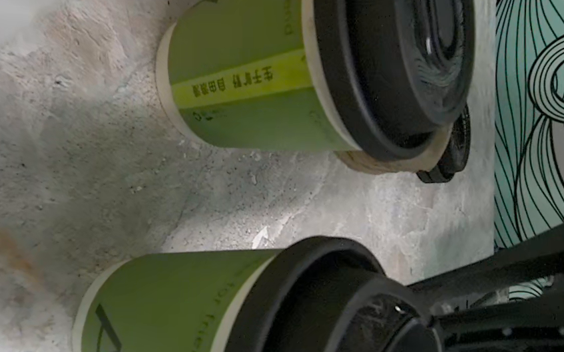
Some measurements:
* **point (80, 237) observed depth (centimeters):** 18.1
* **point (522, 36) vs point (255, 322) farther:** point (522, 36)
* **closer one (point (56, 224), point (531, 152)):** point (56, 224)
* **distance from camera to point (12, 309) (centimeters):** 15.7
